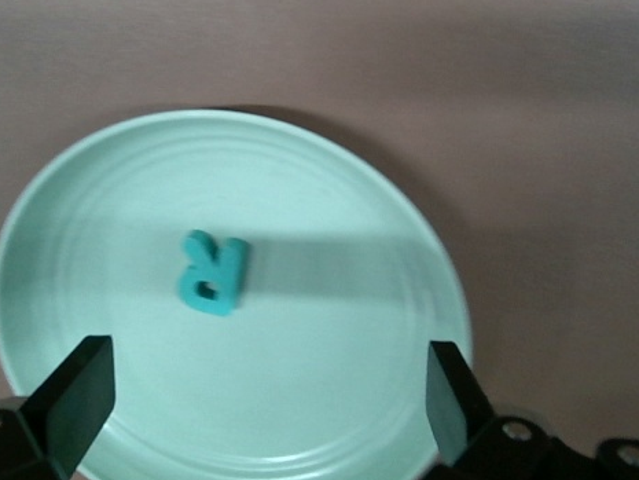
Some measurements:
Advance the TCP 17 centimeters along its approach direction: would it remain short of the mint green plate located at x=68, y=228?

No.

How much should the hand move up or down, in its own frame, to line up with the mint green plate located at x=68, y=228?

2.9 centimeters up.

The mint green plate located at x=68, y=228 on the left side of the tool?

Yes.

